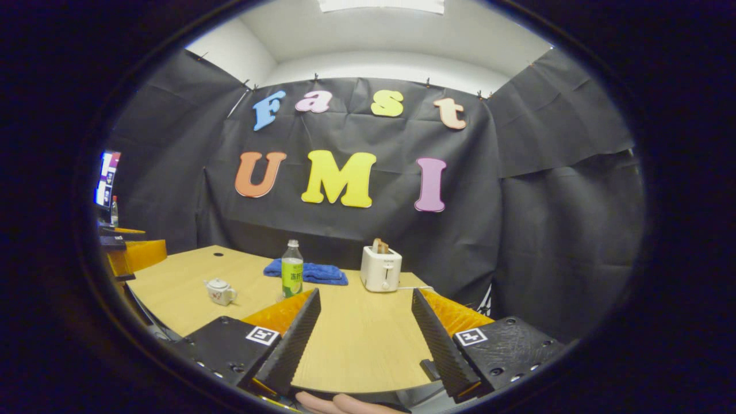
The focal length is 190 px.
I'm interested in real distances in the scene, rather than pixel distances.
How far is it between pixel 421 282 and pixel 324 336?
0.52 metres

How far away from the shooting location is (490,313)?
0.64 m

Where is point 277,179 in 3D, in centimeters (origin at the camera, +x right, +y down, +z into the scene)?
(-52.3, -20.4, 93.4)

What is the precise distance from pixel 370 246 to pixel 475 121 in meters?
1.08

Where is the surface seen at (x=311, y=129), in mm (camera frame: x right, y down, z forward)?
(-354, -569, 979)

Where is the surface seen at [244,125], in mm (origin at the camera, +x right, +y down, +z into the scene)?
(-965, -751, 1009)

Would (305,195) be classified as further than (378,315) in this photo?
Yes

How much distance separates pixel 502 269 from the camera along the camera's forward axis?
662 mm

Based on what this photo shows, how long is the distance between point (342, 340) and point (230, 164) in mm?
1295

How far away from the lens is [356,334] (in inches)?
13.40

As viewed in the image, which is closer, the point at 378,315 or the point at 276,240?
the point at 378,315

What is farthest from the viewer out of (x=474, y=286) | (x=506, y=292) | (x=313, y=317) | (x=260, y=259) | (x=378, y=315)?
(x=260, y=259)

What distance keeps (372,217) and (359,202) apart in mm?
104

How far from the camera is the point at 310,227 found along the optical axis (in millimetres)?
881

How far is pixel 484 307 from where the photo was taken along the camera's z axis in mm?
688

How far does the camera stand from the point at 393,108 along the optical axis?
100.3cm

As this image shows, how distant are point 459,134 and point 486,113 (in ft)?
1.27

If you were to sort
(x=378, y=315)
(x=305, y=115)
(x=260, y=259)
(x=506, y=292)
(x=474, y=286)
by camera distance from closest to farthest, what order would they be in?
(x=378, y=315) < (x=506, y=292) < (x=474, y=286) < (x=260, y=259) < (x=305, y=115)

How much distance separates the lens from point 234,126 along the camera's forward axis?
39.56 inches

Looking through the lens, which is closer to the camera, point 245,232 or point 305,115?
point 245,232

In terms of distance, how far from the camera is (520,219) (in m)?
0.62

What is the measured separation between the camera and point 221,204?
0.91 metres

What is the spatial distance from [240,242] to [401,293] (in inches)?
37.28
